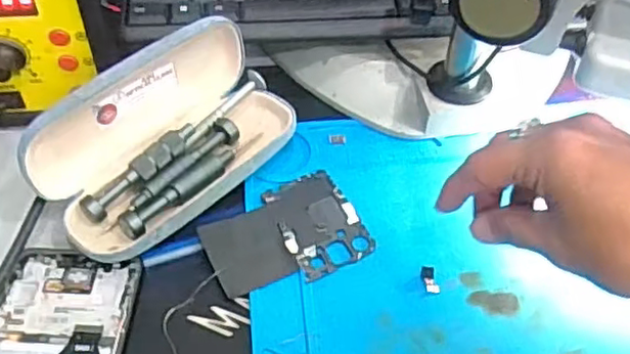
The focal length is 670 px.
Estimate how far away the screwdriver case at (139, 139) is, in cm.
41.1
